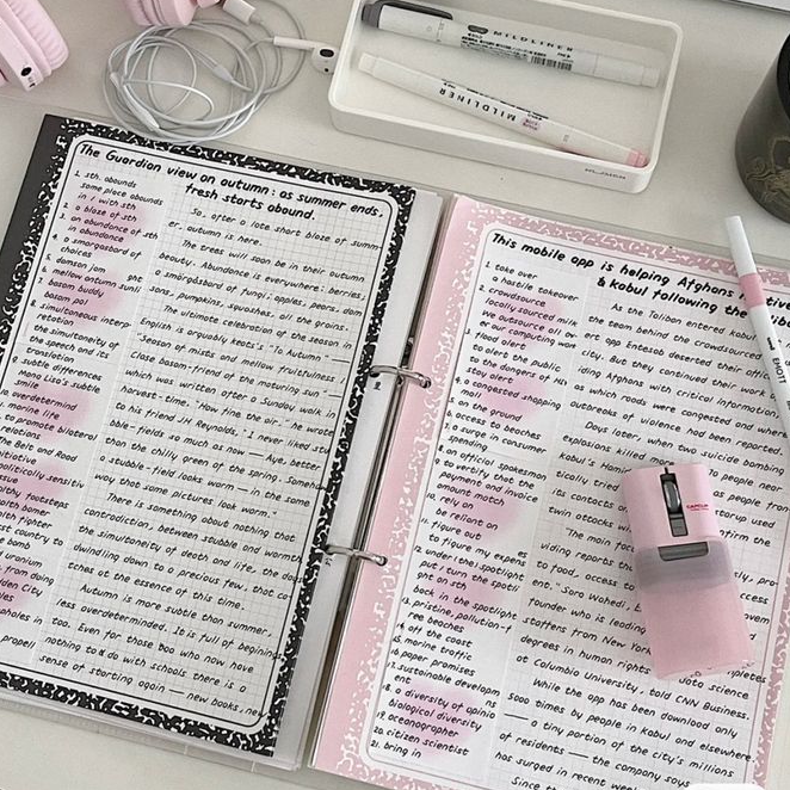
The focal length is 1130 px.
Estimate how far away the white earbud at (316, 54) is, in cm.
72.5
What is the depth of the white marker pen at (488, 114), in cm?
70.8
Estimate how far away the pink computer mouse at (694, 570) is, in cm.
60.6
